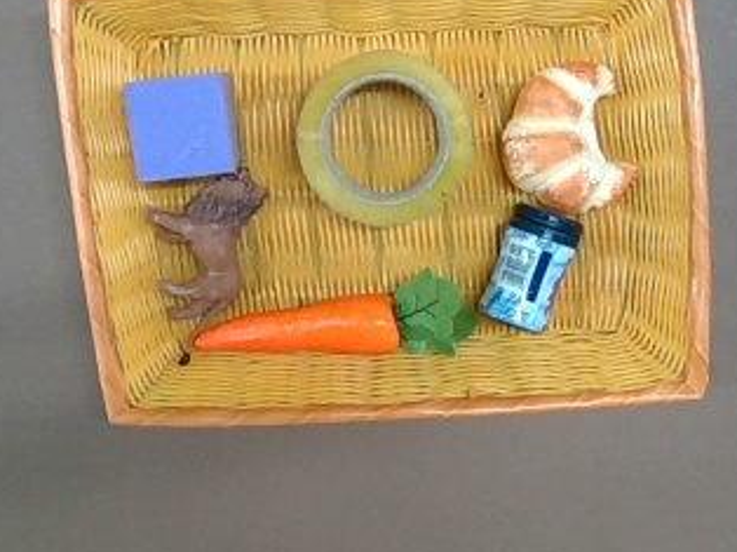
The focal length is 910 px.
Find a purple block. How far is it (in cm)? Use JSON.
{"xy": [179, 118], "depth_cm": 55.3}
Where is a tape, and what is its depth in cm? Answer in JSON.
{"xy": [383, 66], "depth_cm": 59.5}
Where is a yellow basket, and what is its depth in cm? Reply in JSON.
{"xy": [494, 19], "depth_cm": 60.0}
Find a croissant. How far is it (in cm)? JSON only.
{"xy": [555, 160], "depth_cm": 58.1}
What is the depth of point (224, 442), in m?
0.655
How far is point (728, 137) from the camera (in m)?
0.629
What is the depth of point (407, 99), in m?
0.619
